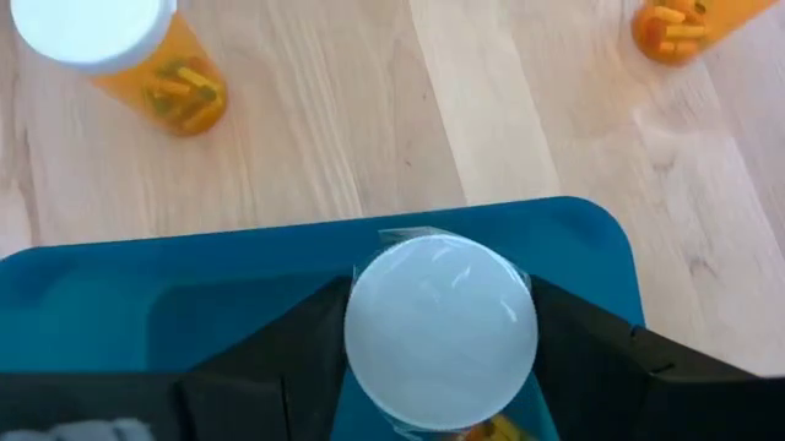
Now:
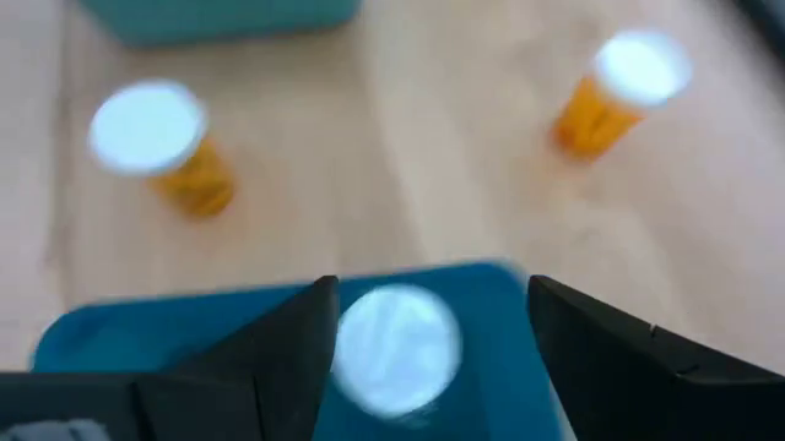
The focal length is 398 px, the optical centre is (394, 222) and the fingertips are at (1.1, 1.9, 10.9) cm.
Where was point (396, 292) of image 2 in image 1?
[440, 237]
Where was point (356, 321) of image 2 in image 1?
[387, 273]
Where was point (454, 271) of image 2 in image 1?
[516, 207]
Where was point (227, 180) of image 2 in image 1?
[217, 88]
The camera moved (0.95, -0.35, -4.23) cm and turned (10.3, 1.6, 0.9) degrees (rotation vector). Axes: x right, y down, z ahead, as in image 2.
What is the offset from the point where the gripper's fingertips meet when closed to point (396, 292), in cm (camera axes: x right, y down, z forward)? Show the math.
In image 1: (440, 237)
Lens distortion: small
Corrected for the turn = (440, 237) rotated by (-10.3, -1.6, -0.9) degrees = (430, 309)
Disparity in x = 430 − 396 = 34 px
Pixels from centre = 430 − 394 = 36 px
Depth = (focal length × move right − pixels from centre × move ahead) / disparity = (398 × 0.95 − 36 × (-4.23)) / 34 = (378.1 − (-152.28)) / 34 = 530.38 / 34 = 15.6 cm
Right of the camera = (x − centre x) × depth / focal length = (396 − 394) × 15.6 / 398 = 0.1 cm
Down from the camera = (y − centre y) × depth / focal length = (292 − 222) × 15.6 / 398 = 2.7 cm
From the fingertips = (right, down, depth) − fingertips = (0.1, 2.7, 15.6) − (1.1, 1.9, 10.9) = (-1.0, 0.8, 4.7) cm
Would the fingertips close on that exact spot? no
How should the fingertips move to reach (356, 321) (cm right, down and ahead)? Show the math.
In image 1: (387, 273)
Lens distortion: small
Corrected for the turn = (387, 273) rotated by (-10.3, -1.6, -0.9) degrees = (377, 349)
Disparity in y = 349 − 321 = 28 px
Pixels from centre = 349 − 222 = 127 px
Depth = (focal length × move down − pixels from centre × move ahead) / disparity = (398 × (-0.35) − 127 × (-4.23)) / 28 = (-139.3 − (-537.21)) / 28 = 397.91 / 28 = 14.2 cm
Right of the camera = (x − centre x) × depth / focal length = (356 − 394) × 14.2 / 398 = -1.4 cm
Down from the camera = (y − centre y) × depth / focal length = (321 − 222) × 14.2 / 398 = 3.5 cm
From the fingertips = (right, down, depth) − fingertips = (-1.4, 3.5, 14.2) − (1.1, 1.9, 10.9) = (-2.5, 1.6, 3.3) cm
Would the fingertips close on that exact spot? no
